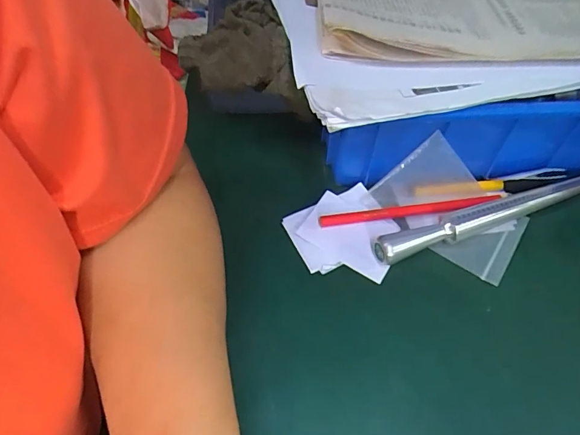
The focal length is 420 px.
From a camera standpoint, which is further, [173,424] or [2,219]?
[173,424]

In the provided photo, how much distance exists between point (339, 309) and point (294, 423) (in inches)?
3.16

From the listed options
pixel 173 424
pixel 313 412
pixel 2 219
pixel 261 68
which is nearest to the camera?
pixel 2 219

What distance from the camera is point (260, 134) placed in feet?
1.320

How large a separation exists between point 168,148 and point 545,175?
0.303 meters

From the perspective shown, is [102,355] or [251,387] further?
[251,387]

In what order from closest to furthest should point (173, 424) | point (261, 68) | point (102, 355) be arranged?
point (173, 424) → point (102, 355) → point (261, 68)

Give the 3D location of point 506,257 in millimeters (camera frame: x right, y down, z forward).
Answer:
(167, 31, 315)

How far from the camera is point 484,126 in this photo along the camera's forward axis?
1.020 ft

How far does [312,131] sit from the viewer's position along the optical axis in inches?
15.47

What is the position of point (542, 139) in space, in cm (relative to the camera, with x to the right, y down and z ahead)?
(20.4, -6.3, 32.8)

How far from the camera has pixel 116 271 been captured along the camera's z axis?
0.223 metres

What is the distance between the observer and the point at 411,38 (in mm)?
311

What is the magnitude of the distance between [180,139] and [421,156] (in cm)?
18.6

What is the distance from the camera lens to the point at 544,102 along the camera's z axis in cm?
30.3

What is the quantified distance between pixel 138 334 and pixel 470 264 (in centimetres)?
23.8

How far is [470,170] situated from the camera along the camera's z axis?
1.161 ft

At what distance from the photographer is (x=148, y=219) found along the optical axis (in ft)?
0.775

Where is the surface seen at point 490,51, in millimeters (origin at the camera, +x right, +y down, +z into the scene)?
(150, -125, 307)

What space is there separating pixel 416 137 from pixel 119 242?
0.708 ft

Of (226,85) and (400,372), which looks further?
(226,85)

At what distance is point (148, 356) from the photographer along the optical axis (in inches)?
7.87

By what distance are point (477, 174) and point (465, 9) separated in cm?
13.6
